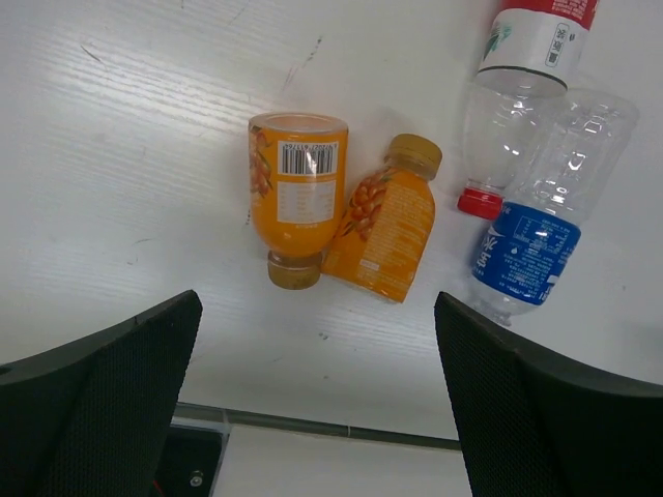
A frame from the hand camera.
How far is the fingertip position from the barcode upward located at [299, 197] (cm)? -> That's about 11.0 centimetres.
